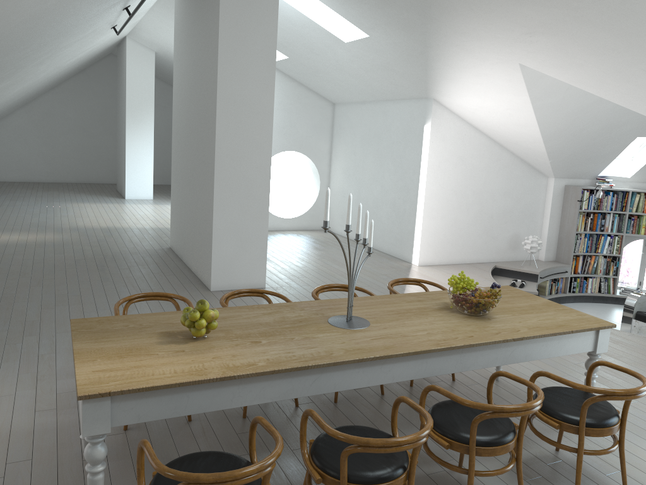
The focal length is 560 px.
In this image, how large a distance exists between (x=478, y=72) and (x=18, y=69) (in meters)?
6.13

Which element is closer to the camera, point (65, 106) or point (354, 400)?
point (354, 400)

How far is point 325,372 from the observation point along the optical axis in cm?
289

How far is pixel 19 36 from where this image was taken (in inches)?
209

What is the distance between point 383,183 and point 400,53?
2863 millimetres

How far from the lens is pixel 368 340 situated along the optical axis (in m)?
3.19

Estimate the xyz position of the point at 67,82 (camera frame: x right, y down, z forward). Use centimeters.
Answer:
(-791, -444, 1733)

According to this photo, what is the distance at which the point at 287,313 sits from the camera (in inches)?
141

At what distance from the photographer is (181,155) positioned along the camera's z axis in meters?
8.25

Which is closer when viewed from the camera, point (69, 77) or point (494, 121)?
point (494, 121)

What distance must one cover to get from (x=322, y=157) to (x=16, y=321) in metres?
7.23

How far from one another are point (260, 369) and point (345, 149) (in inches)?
342

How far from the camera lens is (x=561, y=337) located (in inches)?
143

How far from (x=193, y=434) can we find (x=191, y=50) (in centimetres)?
554

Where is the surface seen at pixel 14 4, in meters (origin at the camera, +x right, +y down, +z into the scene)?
(-2.19, -1.56, 3.96)

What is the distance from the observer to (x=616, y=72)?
546cm

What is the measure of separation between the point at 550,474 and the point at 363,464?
154cm

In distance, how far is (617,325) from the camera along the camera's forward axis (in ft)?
28.7

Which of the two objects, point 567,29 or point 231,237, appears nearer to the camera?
point 567,29

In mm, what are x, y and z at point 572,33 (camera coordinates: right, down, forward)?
(2297, -1765, 5147)

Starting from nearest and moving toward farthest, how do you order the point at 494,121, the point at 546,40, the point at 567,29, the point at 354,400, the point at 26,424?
the point at 26,424 → the point at 354,400 → the point at 567,29 → the point at 546,40 → the point at 494,121

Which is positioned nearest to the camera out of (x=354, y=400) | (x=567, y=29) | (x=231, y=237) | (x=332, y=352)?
(x=332, y=352)

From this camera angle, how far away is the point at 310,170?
2607 centimetres
